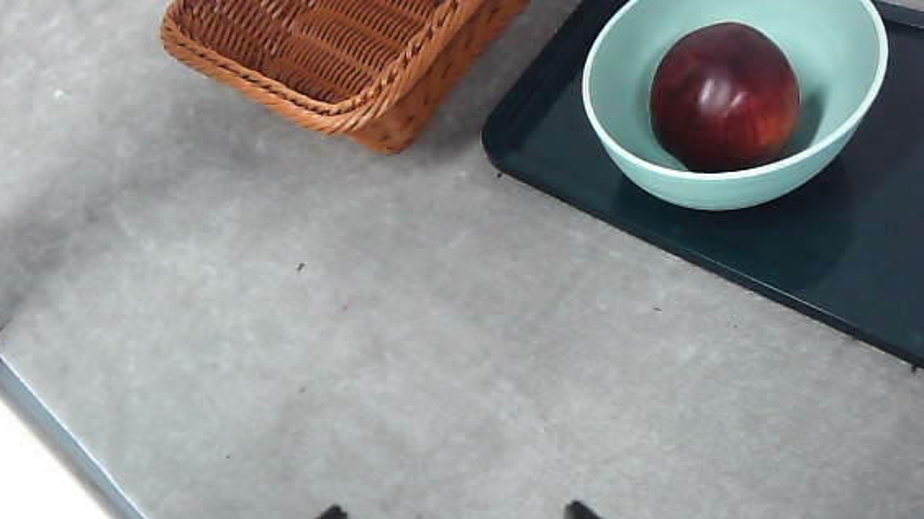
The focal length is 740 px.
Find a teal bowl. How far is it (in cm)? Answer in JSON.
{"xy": [829, 33], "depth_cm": 31.3}
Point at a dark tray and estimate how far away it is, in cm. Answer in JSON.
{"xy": [859, 248], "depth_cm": 31.6}
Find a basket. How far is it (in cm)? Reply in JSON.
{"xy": [343, 46], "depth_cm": 46.8}
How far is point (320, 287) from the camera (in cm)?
40.2
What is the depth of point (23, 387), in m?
0.442
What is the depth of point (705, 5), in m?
0.336
